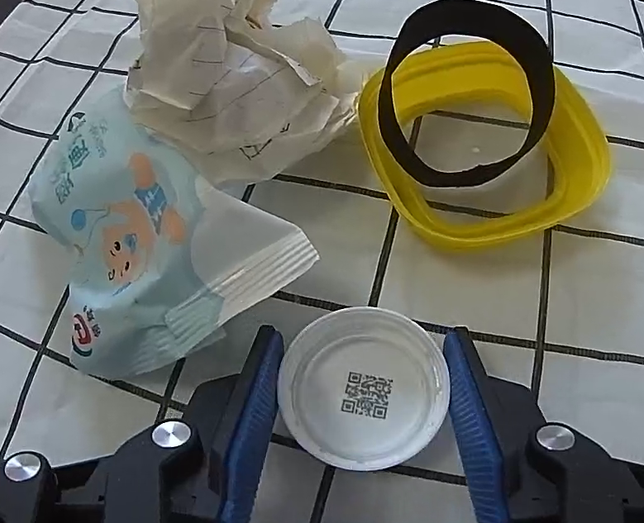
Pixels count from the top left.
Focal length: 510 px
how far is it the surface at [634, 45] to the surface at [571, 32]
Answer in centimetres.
3.1 centimetres.

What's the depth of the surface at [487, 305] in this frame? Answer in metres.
0.133 metres.

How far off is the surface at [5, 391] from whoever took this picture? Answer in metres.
0.134 metres.

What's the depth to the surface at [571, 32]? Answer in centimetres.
18.1 centimetres.

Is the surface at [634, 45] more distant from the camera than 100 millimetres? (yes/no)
Yes.

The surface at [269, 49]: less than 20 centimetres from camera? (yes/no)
Yes.

